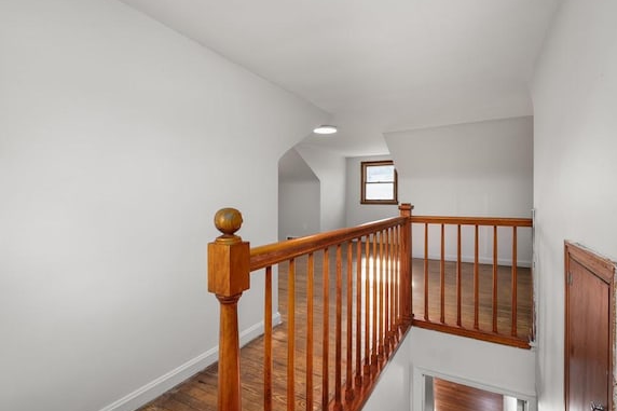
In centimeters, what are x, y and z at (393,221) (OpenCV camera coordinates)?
(62, 12, 232)

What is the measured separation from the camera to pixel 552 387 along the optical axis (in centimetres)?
183

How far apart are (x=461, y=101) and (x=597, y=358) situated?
9.31 ft

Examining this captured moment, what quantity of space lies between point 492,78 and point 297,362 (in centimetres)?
278

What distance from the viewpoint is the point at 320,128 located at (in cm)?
403

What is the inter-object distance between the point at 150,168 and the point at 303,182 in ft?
16.6

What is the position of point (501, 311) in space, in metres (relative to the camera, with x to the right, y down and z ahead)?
(1.84, 1.01, 3.04)

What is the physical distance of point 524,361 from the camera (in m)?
2.45

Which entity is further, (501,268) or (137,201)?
(501,268)

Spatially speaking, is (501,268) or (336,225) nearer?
(501,268)

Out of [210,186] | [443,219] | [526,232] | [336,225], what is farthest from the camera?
[336,225]

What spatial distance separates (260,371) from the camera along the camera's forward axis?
2.18 metres

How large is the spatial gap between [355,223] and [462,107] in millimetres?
4245

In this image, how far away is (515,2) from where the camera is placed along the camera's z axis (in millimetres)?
1600

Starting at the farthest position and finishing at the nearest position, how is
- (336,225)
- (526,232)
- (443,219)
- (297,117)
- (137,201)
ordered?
(336,225) → (526,232) → (297,117) → (443,219) → (137,201)

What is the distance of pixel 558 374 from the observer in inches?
67.3

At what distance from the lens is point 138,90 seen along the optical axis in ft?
5.73

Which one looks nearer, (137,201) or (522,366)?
(137,201)

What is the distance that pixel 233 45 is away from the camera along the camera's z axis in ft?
6.87

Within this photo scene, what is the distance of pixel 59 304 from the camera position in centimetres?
147

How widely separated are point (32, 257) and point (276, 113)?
205cm

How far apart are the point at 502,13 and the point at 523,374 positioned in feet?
8.34

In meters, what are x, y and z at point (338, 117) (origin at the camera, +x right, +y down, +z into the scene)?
(0.37, -1.11, 3.91)
